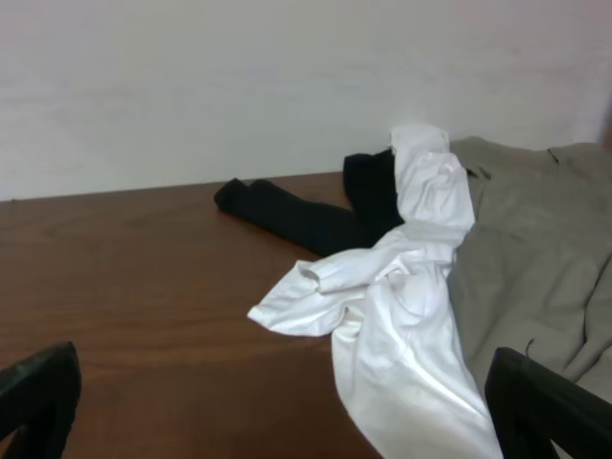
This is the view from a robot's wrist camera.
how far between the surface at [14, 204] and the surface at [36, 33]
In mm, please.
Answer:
235 millimeters
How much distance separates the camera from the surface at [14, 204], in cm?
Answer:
56.1 centimeters
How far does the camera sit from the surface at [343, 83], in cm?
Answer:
56.6 centimeters
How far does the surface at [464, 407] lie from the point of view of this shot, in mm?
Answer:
264 millimeters
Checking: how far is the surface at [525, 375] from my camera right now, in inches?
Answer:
3.3 inches
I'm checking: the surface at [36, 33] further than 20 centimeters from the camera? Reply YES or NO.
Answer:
YES
